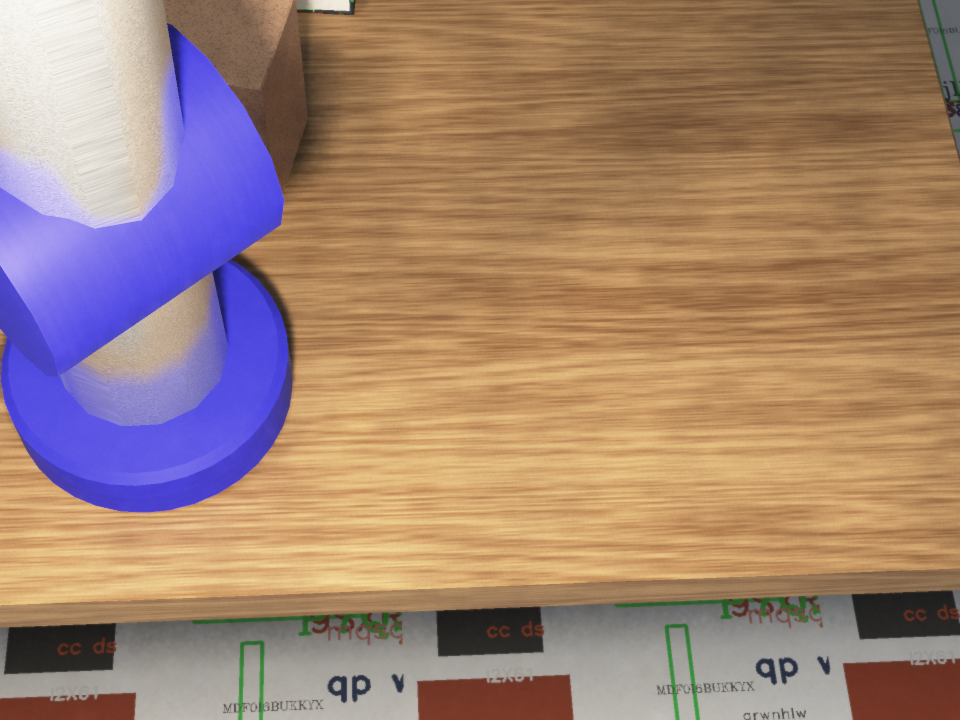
<question>So how far is the spot at (724, 462) from the spot at (277, 145)? In mm, please.</question>
<answer>Roughly 259 millimeters.</answer>
<question>So how far is the spot at (36, 235) from the spot at (32, 331)? In mm, please.</question>
<answer>Roughly 41 millimeters.</answer>
<question>So how far is the spot at (239, 600) from the spot at (879, 705)? In mm, please.</question>
<answer>Roughly 782 millimeters.</answer>
<question>How much farther from the camera is the spot at (239, 600) than the spot at (32, 331)? In mm, please.</question>
<answer>Roughly 120 millimeters.</answer>
<question>Who is nearer to the camera, the spot at (277, 145) or the spot at (36, 235)?</question>
<answer>The spot at (36, 235).</answer>
